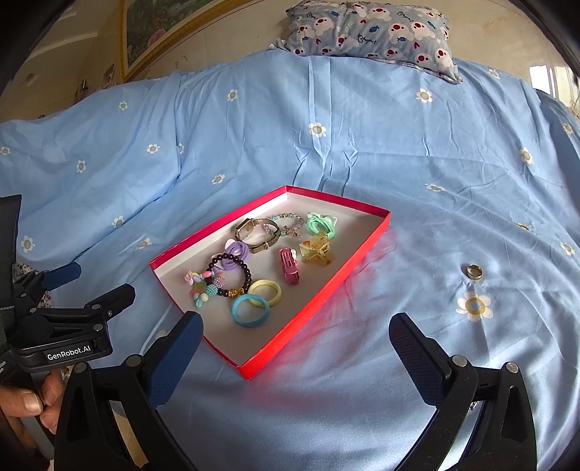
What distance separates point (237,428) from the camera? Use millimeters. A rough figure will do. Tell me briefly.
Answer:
117 mm, roughly.
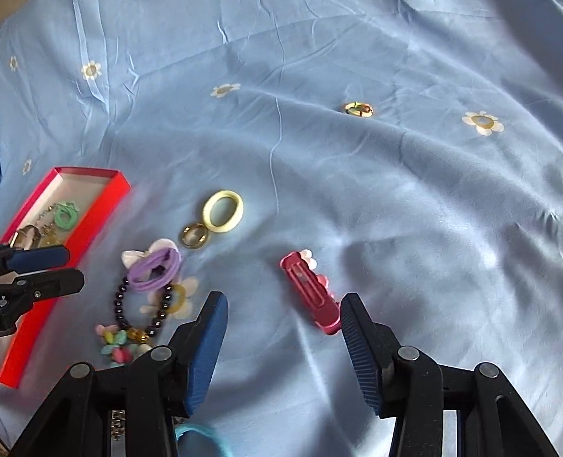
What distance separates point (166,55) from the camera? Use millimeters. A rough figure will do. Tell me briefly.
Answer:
423 mm, roughly.
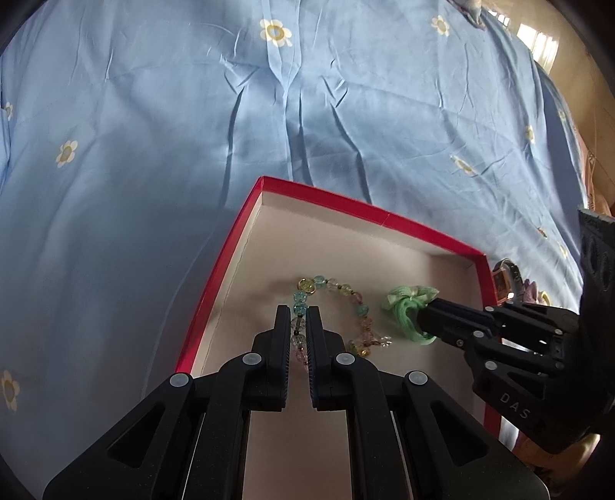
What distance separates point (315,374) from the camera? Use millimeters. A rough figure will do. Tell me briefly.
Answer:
73 mm, roughly.
